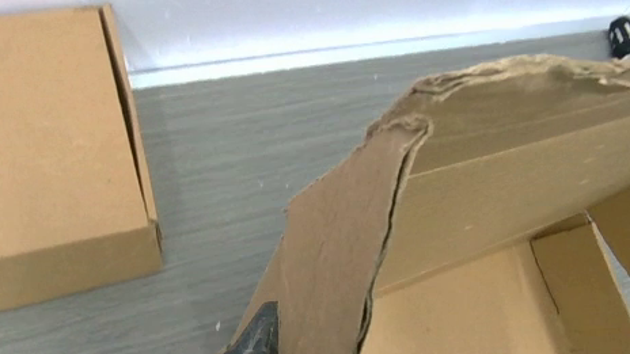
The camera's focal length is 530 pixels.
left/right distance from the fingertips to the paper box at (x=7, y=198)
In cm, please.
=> 17.5 cm to the left.
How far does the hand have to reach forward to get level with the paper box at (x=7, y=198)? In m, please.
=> 0.147 m.
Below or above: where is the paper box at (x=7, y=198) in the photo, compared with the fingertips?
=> Above.
